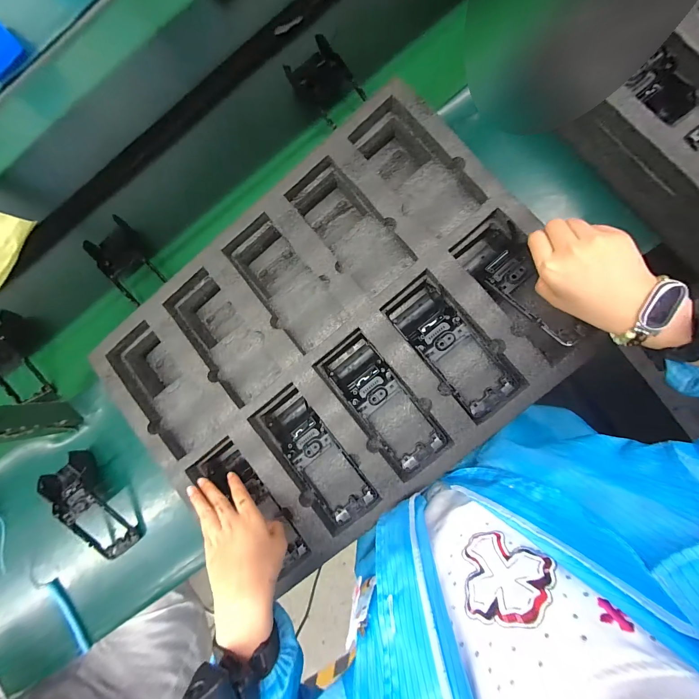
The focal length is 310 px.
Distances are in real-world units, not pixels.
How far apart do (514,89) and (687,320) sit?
38.6 centimetres

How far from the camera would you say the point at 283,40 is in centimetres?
54.1

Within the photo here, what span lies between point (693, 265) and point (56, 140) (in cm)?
119.1

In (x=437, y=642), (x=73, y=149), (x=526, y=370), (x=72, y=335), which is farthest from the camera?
(x=73, y=149)

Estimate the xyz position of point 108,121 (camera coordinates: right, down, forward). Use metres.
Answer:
(-0.559, -0.530, 0.715)

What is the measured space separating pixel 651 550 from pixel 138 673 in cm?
94.8

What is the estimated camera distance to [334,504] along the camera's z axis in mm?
421

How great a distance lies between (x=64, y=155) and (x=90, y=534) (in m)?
0.807

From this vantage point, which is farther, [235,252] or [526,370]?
[235,252]

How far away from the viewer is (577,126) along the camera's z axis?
41.4 cm

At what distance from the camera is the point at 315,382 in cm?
40.7

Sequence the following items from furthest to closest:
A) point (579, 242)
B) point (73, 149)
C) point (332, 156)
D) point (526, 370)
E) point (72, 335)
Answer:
point (73, 149) → point (72, 335) → point (332, 156) → point (526, 370) → point (579, 242)

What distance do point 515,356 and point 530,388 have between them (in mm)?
42

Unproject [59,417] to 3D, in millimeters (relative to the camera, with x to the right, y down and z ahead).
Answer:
(-486, 114, 517)

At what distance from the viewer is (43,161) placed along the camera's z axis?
0.684 meters

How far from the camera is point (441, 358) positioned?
0.415 metres

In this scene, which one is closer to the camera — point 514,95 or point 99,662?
point 514,95

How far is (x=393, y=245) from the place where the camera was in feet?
1.395

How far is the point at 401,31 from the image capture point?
0.517m

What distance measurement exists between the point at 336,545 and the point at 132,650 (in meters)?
0.651

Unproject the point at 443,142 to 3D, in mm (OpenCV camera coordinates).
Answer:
(122, -271, 401)

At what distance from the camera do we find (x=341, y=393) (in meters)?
0.427

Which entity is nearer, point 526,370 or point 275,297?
point 526,370
